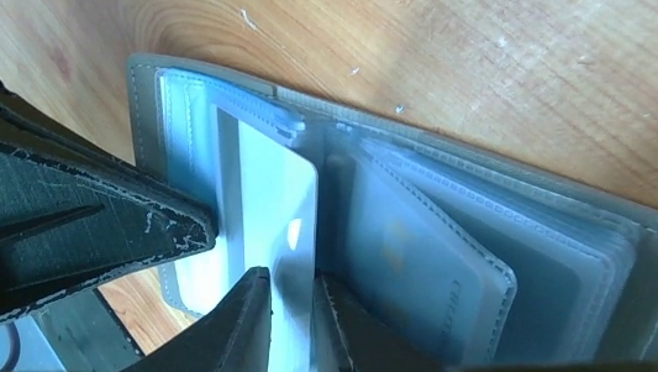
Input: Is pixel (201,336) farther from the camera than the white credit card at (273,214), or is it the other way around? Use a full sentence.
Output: Comparing the white credit card at (273,214) and pixel (201,336), the more distant object is the white credit card at (273,214).
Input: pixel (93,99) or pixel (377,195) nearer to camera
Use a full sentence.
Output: Between pixel (93,99) and pixel (377,195), the one more in the foreground is pixel (377,195).
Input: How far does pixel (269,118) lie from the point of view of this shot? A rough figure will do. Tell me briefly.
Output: The distance from the camera to pixel (269,118) is 14 centimetres.
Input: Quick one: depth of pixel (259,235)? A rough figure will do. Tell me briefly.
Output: Pixel (259,235) lies at roughly 15 centimetres from the camera.
